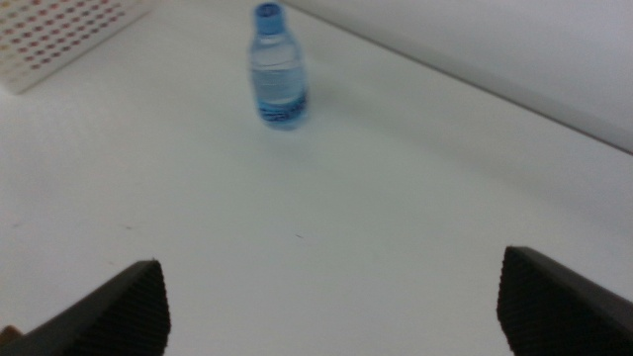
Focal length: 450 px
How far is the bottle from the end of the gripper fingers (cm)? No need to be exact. I estimate 41 centimetres.
